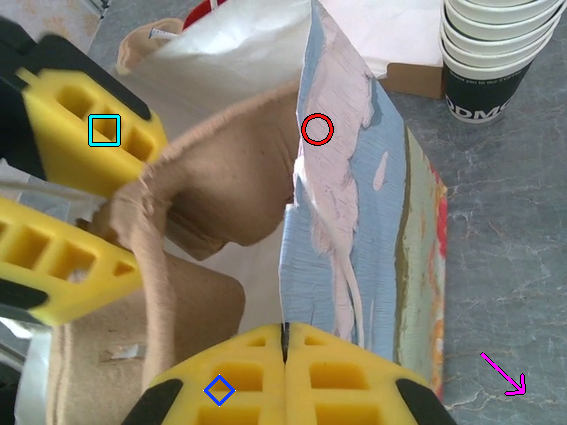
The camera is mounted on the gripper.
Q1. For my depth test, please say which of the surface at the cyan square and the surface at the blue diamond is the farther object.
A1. The farther one is the surface at the cyan square.

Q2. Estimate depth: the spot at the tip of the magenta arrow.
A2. It's about 0.307 metres away.

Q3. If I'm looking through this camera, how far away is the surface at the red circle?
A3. Roughly 0.121 metres.

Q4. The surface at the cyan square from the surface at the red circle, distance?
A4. Estimated: 0.076 metres.

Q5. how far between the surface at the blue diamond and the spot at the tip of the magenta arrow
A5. Close to 0.351 metres.

